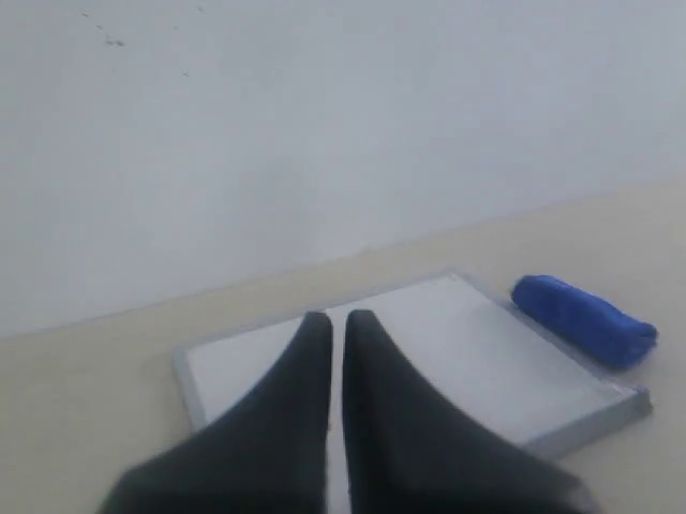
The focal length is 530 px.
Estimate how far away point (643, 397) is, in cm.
51.0
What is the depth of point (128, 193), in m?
0.63
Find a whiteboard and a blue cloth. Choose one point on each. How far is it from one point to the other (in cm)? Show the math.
Whiteboard: at (472, 359), depth: about 57.5 cm
Blue cloth: at (584, 319), depth: about 58.6 cm
Offset in the image plane: about 13.3 cm
Depth offset = 58.6 - 57.5 = 1.1 cm
Distance = sqrt(offset in the image plane^2 + depth offset^2) = sqrt(13.3^2 + 1.1^2) = 13.3 cm
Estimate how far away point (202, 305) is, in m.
0.69
